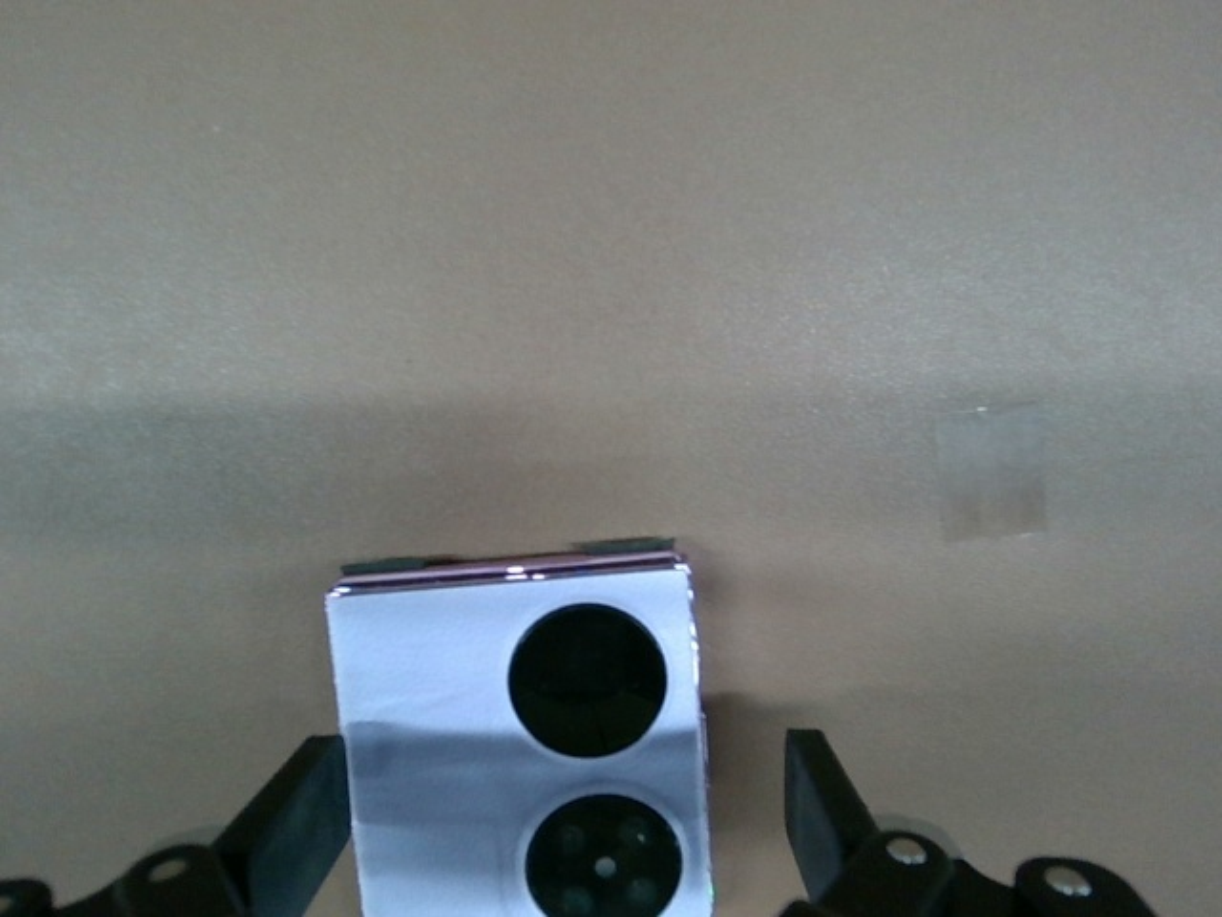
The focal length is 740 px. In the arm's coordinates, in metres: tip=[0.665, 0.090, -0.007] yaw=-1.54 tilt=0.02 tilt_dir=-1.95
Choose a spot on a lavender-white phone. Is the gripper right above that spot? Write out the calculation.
Lavender-white phone: pixel (520, 753)
Where the gripper would land: (570, 746)
Offset right in the picture ~ -0.010 m
Offset up in the picture ~ 0.005 m
Picture right, in the arm's axes = (cos(yaw), sin(yaw)) = (cos(-1.54), sin(-1.54)) = (0.031, -1.000)
Picture up, in the arm's axes = (-sin(yaw), cos(yaw)) = (1.000, 0.031)
Move = offset right * picture right + offset up * picture up = -0.010 * (0.031, -1.000) + 0.005 * (1.000, 0.031) = (0.005, 0.010) m
New position = tip + move = (0.665, 0.090) + (0.005, 0.010) = (0.670, 0.100) m
Length of the move = sqrt(0.005**2 + 0.010**2) = 0.011 m
Lined up (within 0.02 m)? 0.011 < 0.02, so yes
